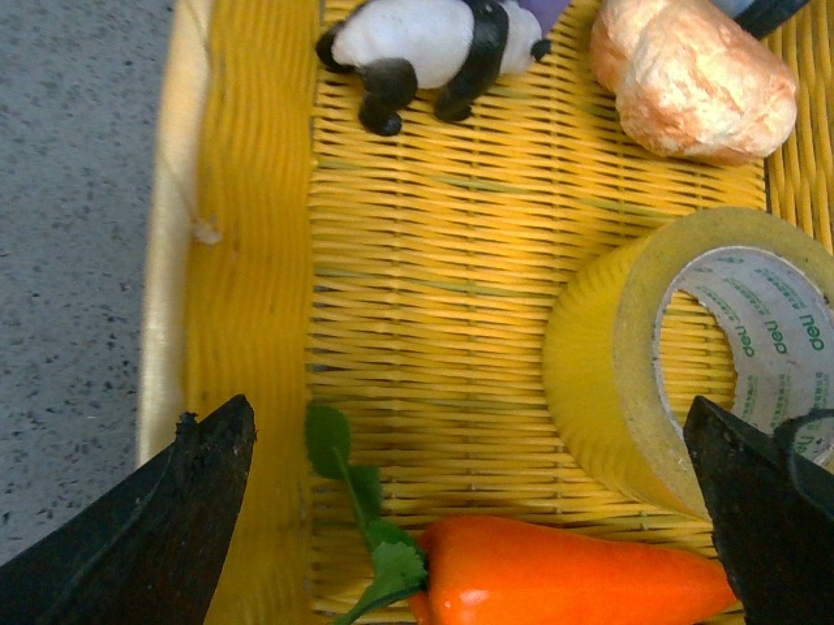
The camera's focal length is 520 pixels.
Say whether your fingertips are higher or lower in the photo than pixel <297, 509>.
In the photo, the fingertips appear higher than pixel <297, 509>.
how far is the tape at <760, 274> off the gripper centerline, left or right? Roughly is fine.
5 in right to line up with the tape at <760, 274>.
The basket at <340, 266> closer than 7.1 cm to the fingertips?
No.
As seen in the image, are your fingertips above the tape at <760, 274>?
No.
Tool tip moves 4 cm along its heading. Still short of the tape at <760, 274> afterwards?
Yes.
